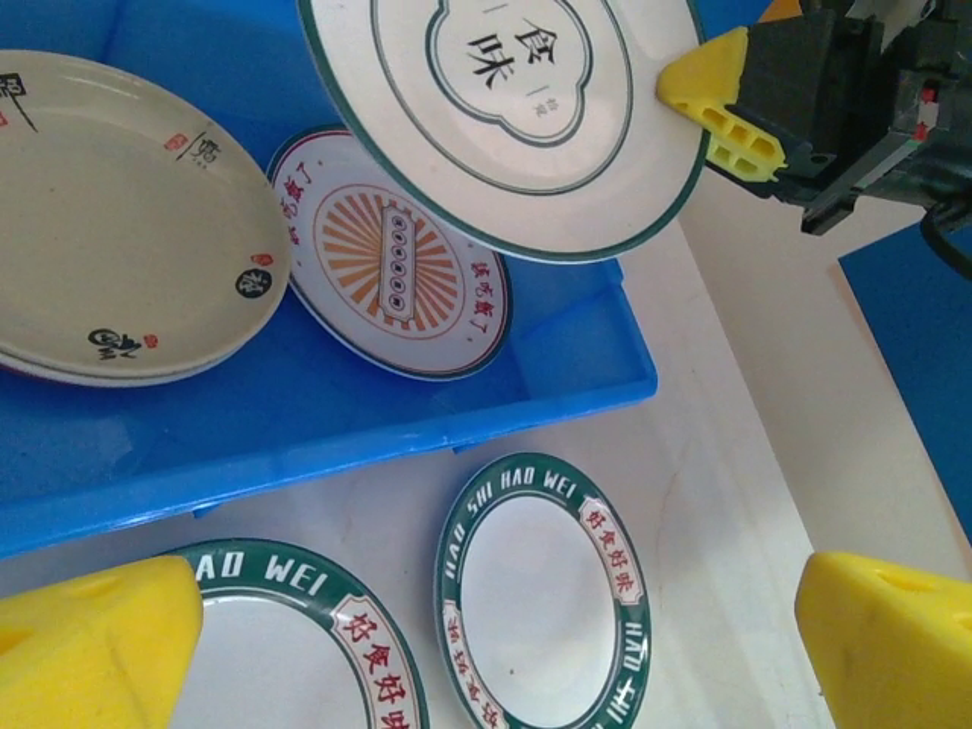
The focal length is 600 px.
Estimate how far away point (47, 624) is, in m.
0.07
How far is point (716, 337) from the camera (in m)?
0.69
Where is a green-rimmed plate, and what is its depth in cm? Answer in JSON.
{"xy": [541, 599], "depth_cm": 36.8}
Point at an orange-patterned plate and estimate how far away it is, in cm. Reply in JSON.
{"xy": [403, 287], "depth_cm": 37.4}
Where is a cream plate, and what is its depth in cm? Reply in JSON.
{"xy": [146, 246], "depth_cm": 26.5}
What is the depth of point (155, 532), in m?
0.24
